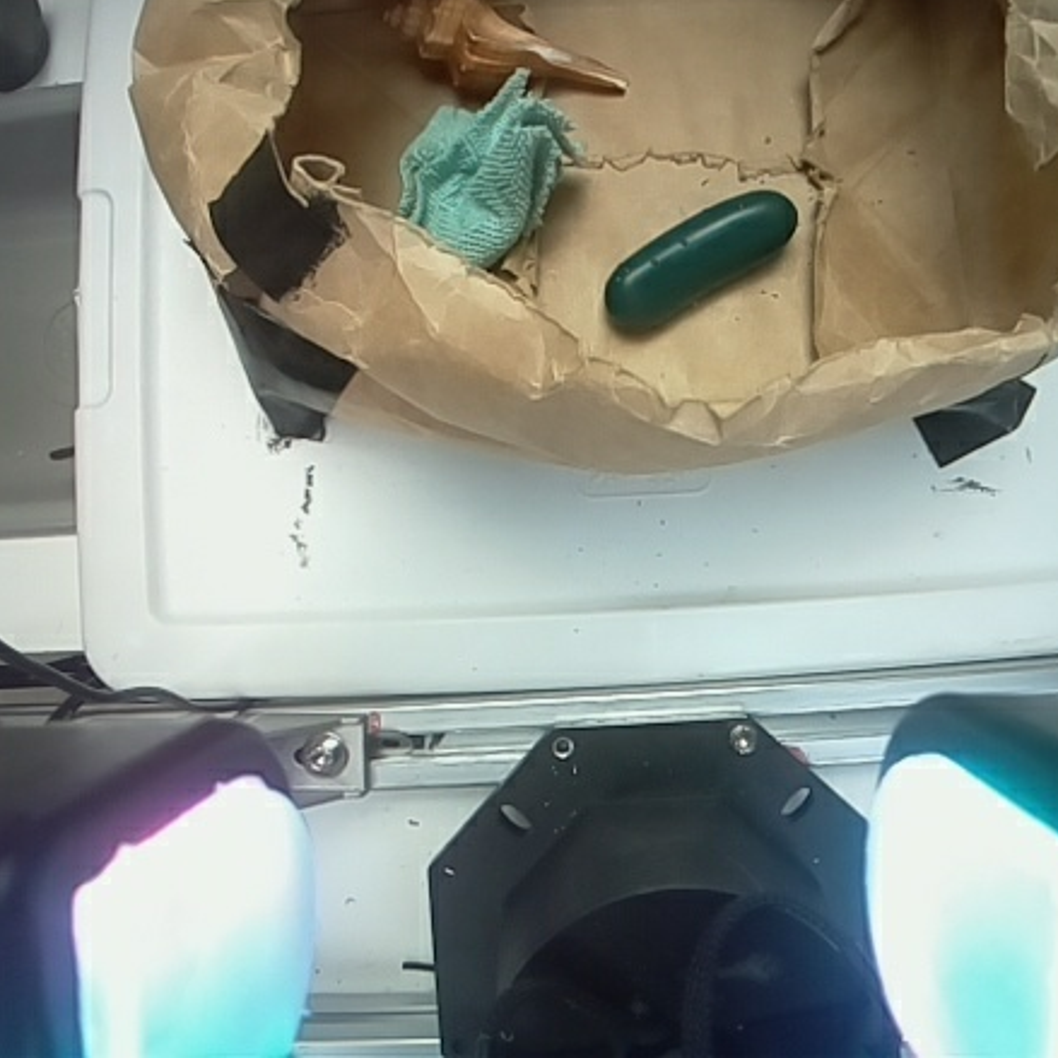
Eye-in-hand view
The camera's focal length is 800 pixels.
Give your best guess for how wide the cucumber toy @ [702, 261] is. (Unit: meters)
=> approximately 0.026 meters
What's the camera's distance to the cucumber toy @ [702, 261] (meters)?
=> approximately 0.269 meters
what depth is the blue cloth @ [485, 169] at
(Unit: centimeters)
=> approximately 26.2 centimeters
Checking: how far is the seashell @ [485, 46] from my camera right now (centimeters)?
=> approximately 26.6 centimeters
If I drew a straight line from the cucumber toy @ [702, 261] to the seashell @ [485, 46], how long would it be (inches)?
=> approximately 4.1 inches
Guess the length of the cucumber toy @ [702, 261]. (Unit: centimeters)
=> approximately 7.3 centimeters
